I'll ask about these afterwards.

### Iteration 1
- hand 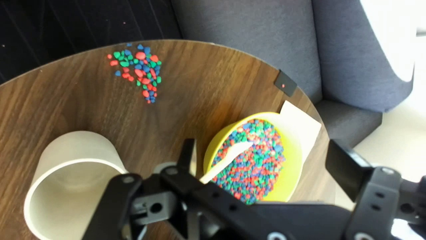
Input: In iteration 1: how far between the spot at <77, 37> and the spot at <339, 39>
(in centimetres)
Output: Looks like 126.6 cm.

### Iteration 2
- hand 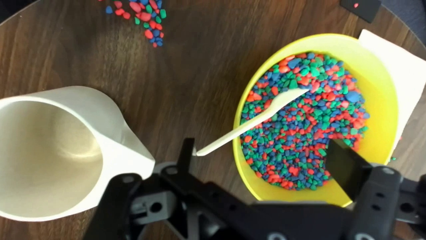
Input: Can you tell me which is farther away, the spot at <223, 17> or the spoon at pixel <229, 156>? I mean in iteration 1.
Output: The spot at <223, 17>, I'd say.
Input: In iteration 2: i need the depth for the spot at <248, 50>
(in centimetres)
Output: About 26.6 cm.

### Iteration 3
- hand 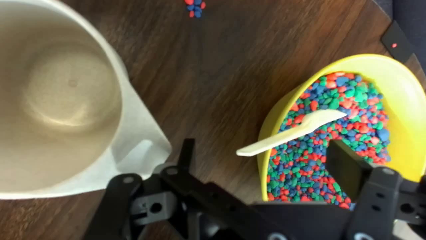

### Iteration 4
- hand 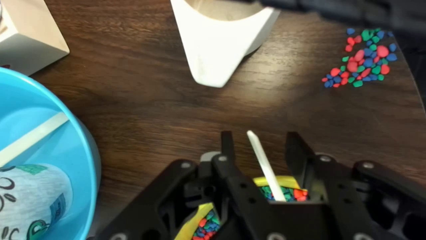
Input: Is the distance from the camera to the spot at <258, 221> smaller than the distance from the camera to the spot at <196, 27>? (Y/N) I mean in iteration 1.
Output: Y
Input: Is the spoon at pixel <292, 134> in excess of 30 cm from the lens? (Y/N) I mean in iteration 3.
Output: N
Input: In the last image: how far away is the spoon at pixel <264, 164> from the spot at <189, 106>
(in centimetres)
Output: Best guess: 11.0 cm.
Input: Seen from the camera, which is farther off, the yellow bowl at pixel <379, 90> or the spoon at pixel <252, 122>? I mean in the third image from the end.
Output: I'd go with the yellow bowl.
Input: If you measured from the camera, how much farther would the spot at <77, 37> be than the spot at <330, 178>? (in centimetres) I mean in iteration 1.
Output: Something like 54.8 cm.
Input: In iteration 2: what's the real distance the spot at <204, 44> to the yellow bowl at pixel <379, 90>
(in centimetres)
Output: 18.5 cm or so.
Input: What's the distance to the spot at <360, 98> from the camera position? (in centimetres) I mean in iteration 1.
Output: 134.7 cm, roughly.
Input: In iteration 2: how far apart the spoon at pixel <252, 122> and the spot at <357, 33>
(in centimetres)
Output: Roughly 19.2 cm.
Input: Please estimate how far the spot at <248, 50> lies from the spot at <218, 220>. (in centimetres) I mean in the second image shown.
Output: 21.9 cm
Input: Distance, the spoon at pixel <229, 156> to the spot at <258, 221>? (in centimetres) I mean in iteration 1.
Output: ~25.7 cm
